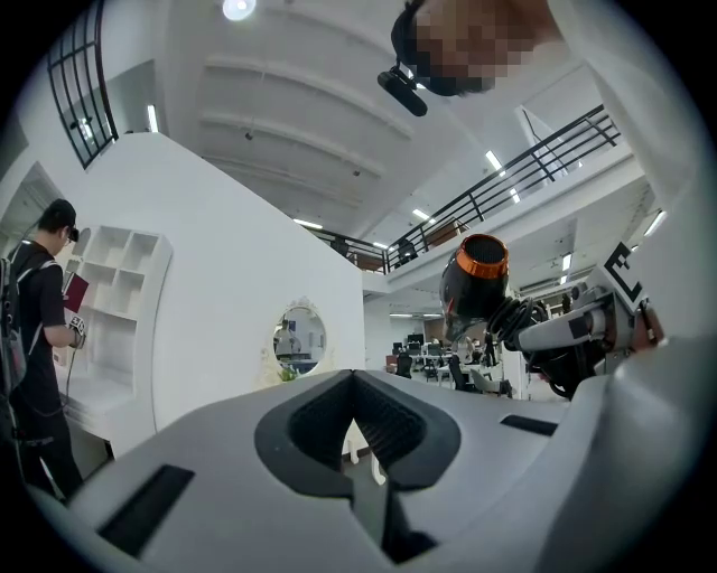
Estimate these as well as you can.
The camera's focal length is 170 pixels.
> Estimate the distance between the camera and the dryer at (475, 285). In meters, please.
0.160
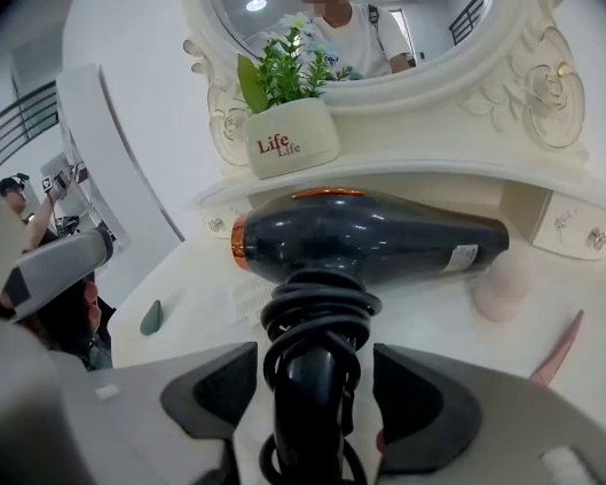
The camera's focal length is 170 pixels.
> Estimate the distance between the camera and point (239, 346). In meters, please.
0.090
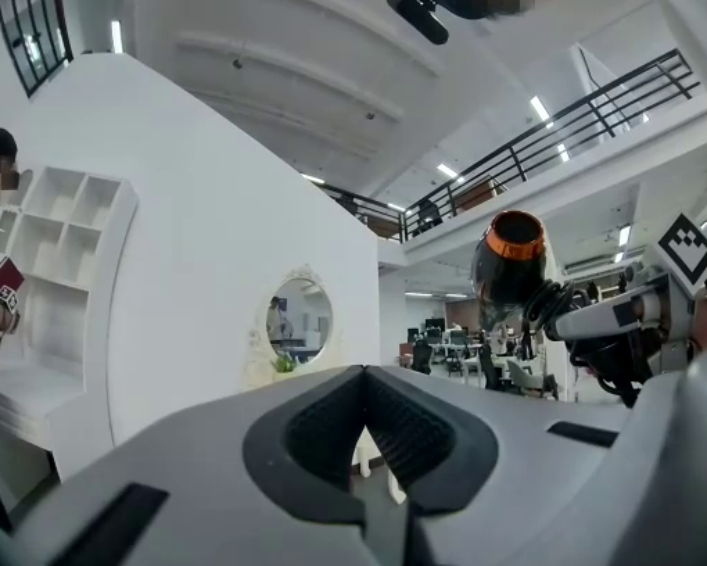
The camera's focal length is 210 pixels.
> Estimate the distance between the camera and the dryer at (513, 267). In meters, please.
0.165
